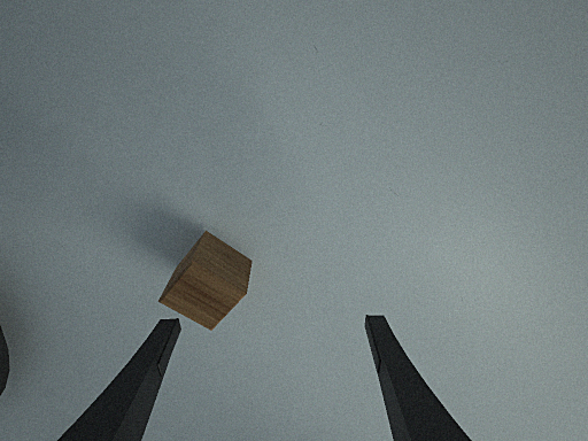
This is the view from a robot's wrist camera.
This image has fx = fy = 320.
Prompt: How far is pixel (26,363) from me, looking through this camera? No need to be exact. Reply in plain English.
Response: It's roughly 21 cm from the lens.

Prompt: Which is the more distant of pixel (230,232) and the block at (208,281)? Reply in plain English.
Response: Pixel (230,232) is more distant.

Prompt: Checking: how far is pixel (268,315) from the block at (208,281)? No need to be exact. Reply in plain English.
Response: The distance is about 6 cm.

